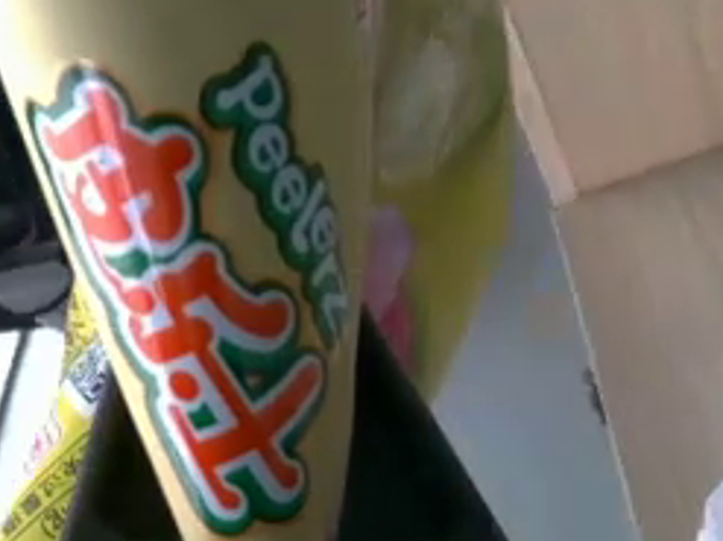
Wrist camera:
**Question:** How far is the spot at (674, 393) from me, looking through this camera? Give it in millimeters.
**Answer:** 743

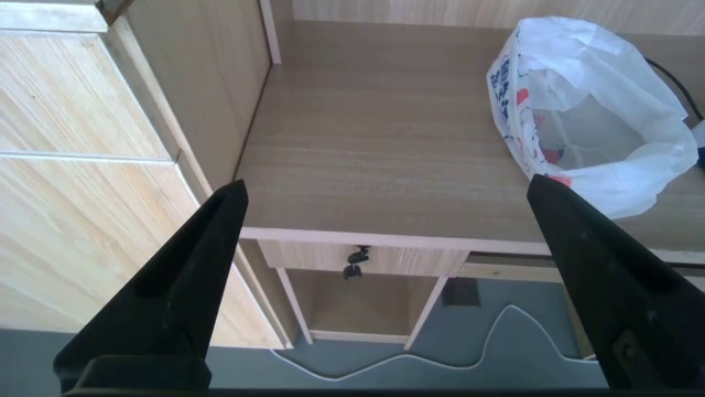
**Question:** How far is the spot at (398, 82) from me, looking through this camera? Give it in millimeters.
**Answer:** 609

